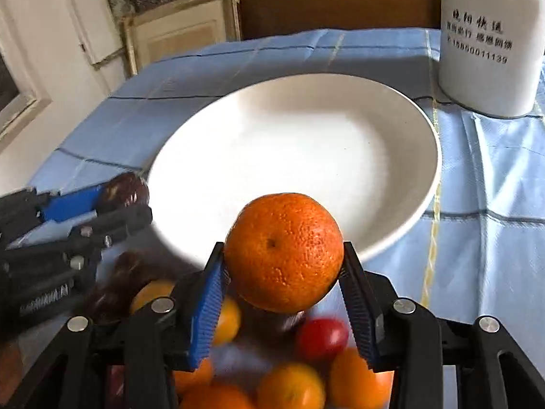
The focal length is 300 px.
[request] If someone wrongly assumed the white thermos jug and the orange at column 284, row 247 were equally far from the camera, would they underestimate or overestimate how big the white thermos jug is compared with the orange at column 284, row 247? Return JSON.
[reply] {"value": "underestimate"}
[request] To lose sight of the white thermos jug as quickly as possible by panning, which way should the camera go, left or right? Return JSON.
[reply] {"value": "left"}
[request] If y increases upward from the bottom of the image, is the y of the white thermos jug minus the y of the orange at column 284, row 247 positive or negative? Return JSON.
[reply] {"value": "positive"}
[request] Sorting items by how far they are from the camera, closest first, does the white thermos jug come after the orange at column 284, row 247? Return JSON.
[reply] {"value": "yes"}
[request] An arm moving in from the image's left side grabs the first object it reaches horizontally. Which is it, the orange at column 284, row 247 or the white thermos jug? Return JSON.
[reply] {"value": "the orange"}
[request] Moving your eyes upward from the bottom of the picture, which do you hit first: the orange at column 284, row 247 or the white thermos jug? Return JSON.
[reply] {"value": "the orange"}
